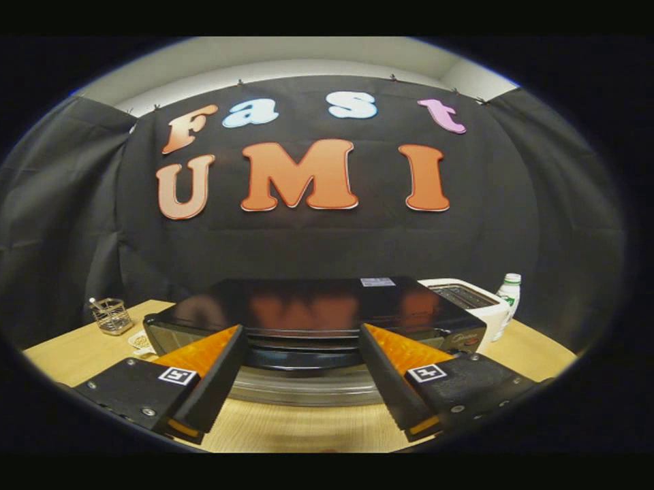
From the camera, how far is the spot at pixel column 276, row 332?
about 17.3 centimeters
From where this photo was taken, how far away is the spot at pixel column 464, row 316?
about 18.6 centimeters
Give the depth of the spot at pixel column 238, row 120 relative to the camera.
about 71.2 centimeters
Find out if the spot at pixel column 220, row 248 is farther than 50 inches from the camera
no
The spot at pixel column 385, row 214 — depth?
about 73.2 centimeters
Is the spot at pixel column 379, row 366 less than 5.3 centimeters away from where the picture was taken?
no
